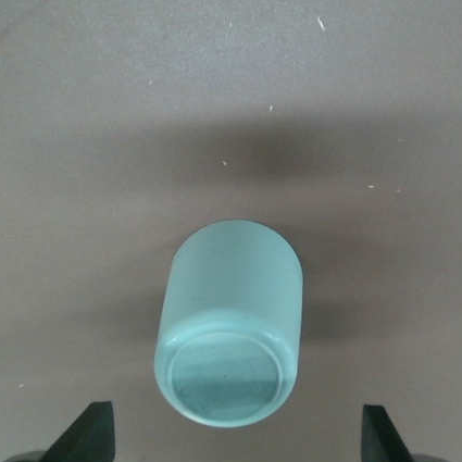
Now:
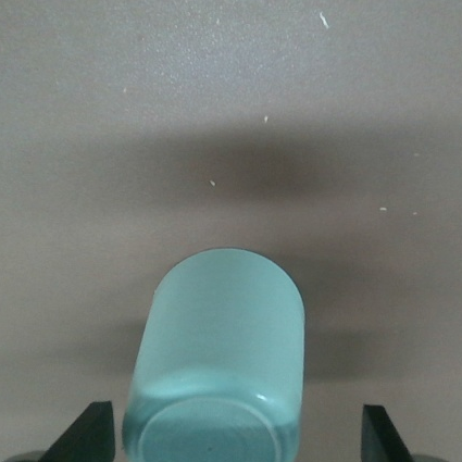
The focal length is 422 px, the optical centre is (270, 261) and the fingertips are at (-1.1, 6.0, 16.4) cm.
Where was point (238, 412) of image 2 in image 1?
[248, 345]
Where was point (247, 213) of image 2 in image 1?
[254, 190]
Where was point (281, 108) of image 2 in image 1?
[283, 98]
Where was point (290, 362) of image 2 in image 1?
[290, 312]
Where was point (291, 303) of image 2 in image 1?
[291, 268]
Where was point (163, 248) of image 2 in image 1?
[181, 219]
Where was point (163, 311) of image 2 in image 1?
[182, 271]
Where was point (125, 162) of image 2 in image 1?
[150, 145]
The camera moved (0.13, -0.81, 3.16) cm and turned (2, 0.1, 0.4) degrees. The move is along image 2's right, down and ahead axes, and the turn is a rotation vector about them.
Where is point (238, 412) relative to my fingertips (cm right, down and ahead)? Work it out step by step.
In image 1: (248, 345)
Lens distortion: small
Without the rotation = (248, 345) rotated by (-2, -0.1, -0.4) degrees = (248, 361)
Parallax in y = 361 − 412 = -51 px
Pixels from centre = 361 − 261 = 100 px
Depth = (focal length × move down − pixels from centre × move ahead) / parallax = (422 × (-0.81) − 100 × 3.16) / (-51) = (-341.82 − 316) / (-51) = -657.82 / (-51) = 12.9 cm
Right of the camera = (x − centre x) × depth / focal length = (238 − 270) × 12.9 / 422 = -1.0 cm
Down from the camera = (y − centre y) × depth / focal length = (412 − 261) × 12.9 / 422 = 4.6 cm
Offset = (right, down, depth) − fingertips = (-1.0, 4.6, 12.9) − (-1.1, 6.0, 16.4) = (0.1, -1.4, -3.5) cm
If I closed now, would that point be between the fingertips? maybe
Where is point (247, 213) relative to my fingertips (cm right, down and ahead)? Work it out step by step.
In image 1: (254, 190)
Lens distortion: small
Without the rotation = (254, 190) rotated by (-2, -0.1, -0.4) degrees = (253, 205)
Parallax in y = 205 − 213 = -8 px, too small to triangulate
Depth by eye ≈ 18.7 cm
Right of the camera = (x − centre x) × depth / focal length = (247 − 270) × 18.7 / 422 = -1.0 cm
Down from the camera = (y − centre y) × depth / focal length = (213 − 261) × 18.7 / 422 = -2.1 cm
Offset = (right, down, depth) − fingertips = (-1.0, -2.1, 18.7) − (-1.1, 6.0, 16.4) = (0.1, -8.1, 2.3) cm
If I closed now, would that point be between the fingertips? no
